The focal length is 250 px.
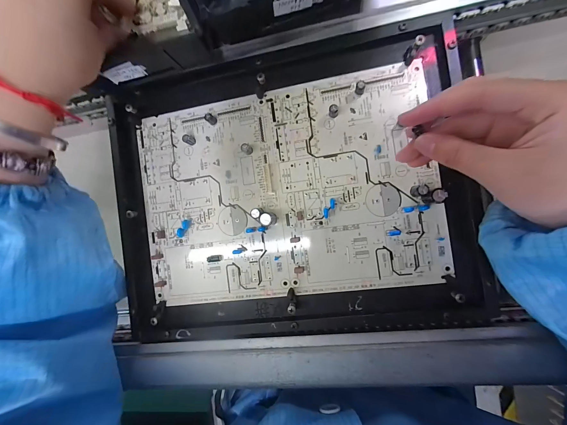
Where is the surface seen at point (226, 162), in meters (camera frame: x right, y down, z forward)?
(-0.057, -0.051, 0.248)

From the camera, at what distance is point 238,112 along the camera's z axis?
0.247 metres

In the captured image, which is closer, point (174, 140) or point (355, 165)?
point (355, 165)

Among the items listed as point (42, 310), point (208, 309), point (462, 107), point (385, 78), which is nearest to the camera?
point (462, 107)

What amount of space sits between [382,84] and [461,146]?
0.367ft

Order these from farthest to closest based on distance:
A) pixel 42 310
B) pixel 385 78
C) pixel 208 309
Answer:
1. pixel 208 309
2. pixel 385 78
3. pixel 42 310

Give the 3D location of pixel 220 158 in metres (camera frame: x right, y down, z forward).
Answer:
(-0.064, -0.054, 0.250)

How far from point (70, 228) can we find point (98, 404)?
162 mm

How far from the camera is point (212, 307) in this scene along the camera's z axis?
249mm

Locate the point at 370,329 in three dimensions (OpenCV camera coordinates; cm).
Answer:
(8.1, 10.8, 22.9)

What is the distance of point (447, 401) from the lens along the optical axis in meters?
0.240

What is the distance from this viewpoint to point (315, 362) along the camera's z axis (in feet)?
0.730

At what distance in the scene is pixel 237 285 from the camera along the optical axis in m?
0.245

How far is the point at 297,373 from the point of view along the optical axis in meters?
0.224

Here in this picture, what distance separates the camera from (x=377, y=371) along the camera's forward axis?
0.702 ft

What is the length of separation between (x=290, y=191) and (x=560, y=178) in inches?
6.86

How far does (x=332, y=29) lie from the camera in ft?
0.756

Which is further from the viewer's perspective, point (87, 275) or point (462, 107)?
point (87, 275)

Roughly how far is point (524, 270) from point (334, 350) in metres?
0.151

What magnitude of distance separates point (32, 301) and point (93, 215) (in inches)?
2.63

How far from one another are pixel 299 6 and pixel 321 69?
65 mm

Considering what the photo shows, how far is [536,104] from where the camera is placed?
0.125 m

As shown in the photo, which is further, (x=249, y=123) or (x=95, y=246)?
(x=249, y=123)
